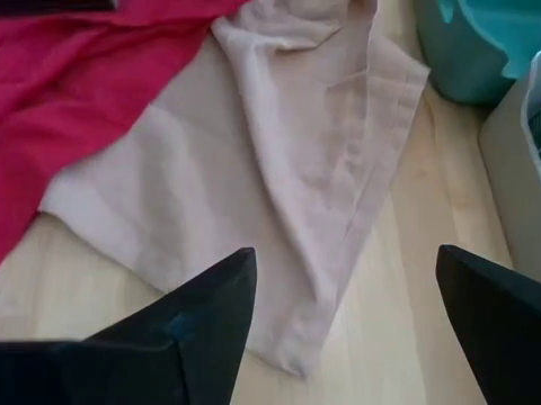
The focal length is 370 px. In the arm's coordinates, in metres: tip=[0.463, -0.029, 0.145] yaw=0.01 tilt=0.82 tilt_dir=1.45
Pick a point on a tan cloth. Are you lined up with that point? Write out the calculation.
Tan cloth: at (250, 163)
Going straight down, the gripper lands at: (299, 326)
Error right in the image ≈ -0.039 m
Error up in the image ≈ 0.112 m
Image right, in the arm's axes = (cos(yaw), sin(yaw)) = (cos(0.01), sin(0.01)) = (1.000, 0.010)
Image up, in the arm's axes = (-sin(yaw), cos(yaw)) = (-0.010, 1.000)
Move = error right × image right + error up × image up = -0.039 × (1.000, 0.010) + 0.112 × (-0.010, 1.000) = (-0.040, 0.112) m
New position = tip + move = (0.463, -0.029) + (-0.040, 0.112) = (0.423, 0.083) m
Distance to move = √((-0.040)² + 0.112²) = 0.119 m
Lined up (within 0.02 m)? 0.119 ≥ 0.02, so no
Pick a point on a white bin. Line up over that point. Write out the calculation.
White bin: at (535, 187)
Going straight down, the gripper lands at: (299, 326)
Error right in the image ≈ 0.154 m
Error up in the image ≈ 0.086 m
Image right, in the arm's axes = (cos(yaw), sin(yaw)) = (cos(0.01), sin(0.01)) = (1.000, 0.010)
Image up, in the arm's axes = (-sin(yaw), cos(yaw)) = (-0.010, 1.000)
Move = error right × image right + error up × image up = 0.154 × (1.000, 0.010) + 0.086 × (-0.010, 1.000) = (0.153, 0.088) m
New position = tip + move = (0.463, -0.029) + (0.153, 0.088) = (0.616, 0.059) m
Distance to move = √(0.153² + 0.088²) = 0.177 m
Lined up before moving (within 0.02 m)? 0.177 ≥ 0.02, so no
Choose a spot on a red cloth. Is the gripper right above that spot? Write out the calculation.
Red cloth: at (60, 74)
Going straight down, the gripper lands at: (299, 326)
Error right in the image ≈ -0.179 m
Error up in the image ≈ 0.166 m
Image right, in the arm's axes = (cos(yaw), sin(yaw)) = (cos(0.01), sin(0.01)) = (1.000, 0.010)
Image up, in the arm's axes = (-sin(yaw), cos(yaw)) = (-0.010, 1.000)
Move = error right × image right + error up × image up = -0.179 × (1.000, 0.010) + 0.166 × (-0.010, 1.000) = (-0.181, 0.164) m
New position = tip + move = (0.463, -0.029) + (-0.181, 0.164) = (0.282, 0.135) m
Distance to move = √((-0.181)² + 0.164²) = 0.244 m
Lined up (within 0.02 m)? 0.244 ≥ 0.02, so no
